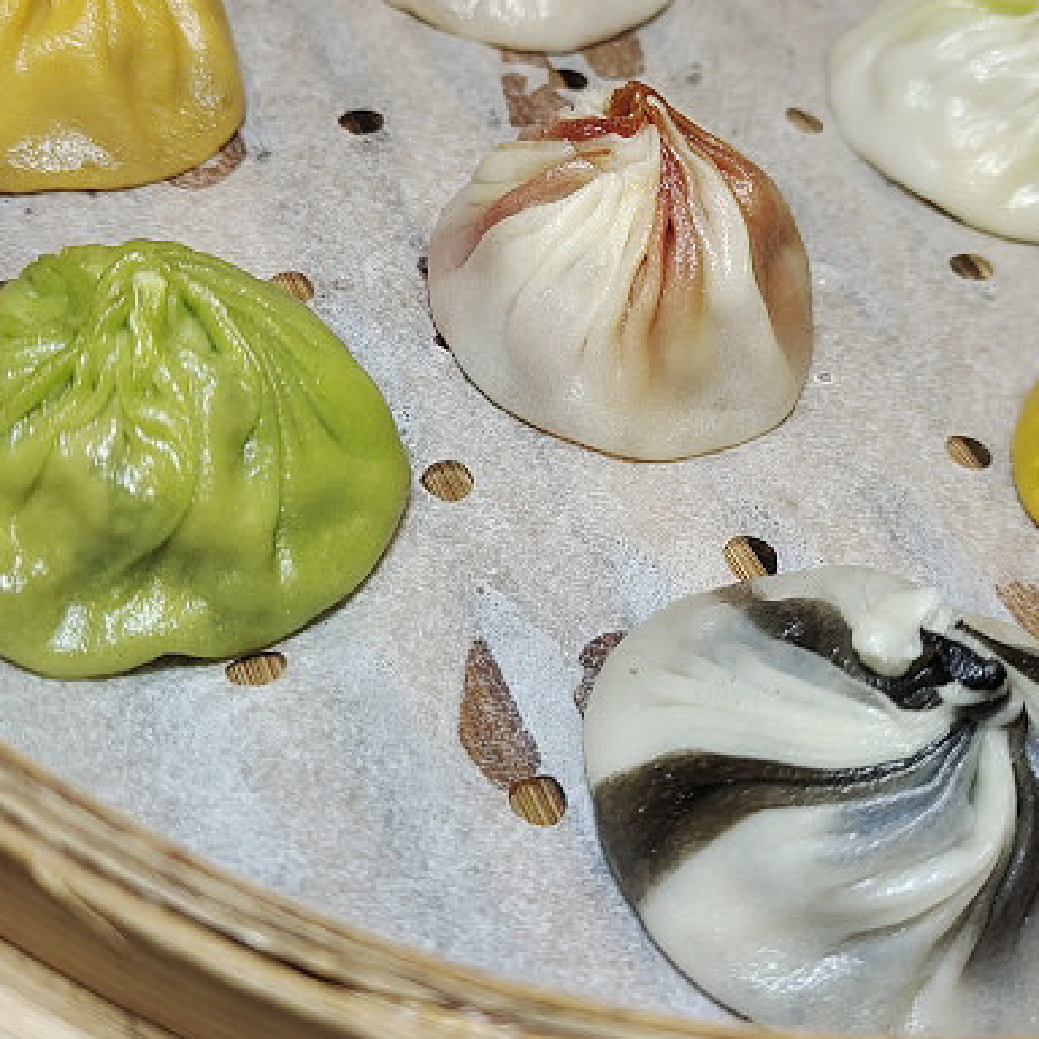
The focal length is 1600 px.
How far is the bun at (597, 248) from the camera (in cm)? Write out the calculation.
Edge pixels: (424, 273), (811, 270)
Real size ≈ 4.4 cm
Size in pixels = √((811 - 424)² + (273 - 270)²) = 387 px
Depth = focal length · real size / size in pixels = 1600 · 4.4 / 387 = 18.2 cm
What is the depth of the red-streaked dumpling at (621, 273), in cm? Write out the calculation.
Edge pixels: (424, 273), (811, 270)
Real size ≈ 4.4 cm
Size in pixels = √((811 - 424)² + (273 - 270)²) = 387 px
Depth = focal length · real size / size in pixels = 1600 · 4.4 / 387 = 18.2 cm
